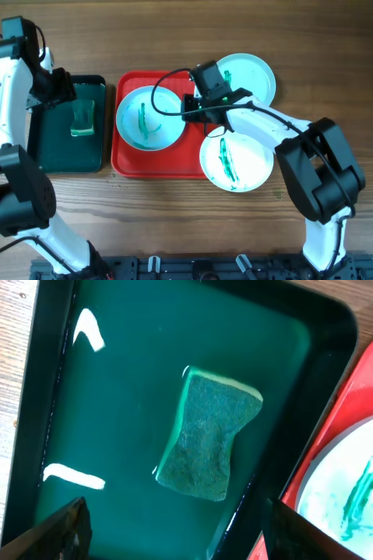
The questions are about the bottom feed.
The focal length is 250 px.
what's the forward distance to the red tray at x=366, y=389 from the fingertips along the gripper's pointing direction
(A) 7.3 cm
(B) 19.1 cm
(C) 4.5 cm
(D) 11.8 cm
D
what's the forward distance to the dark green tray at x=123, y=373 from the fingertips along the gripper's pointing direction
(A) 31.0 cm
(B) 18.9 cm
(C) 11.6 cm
C
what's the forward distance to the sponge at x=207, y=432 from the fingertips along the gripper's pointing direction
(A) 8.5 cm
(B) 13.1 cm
A
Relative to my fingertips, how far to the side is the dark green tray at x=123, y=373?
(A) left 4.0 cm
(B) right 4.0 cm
A
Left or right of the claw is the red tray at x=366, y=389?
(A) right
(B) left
A
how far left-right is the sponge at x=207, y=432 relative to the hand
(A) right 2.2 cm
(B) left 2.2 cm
A
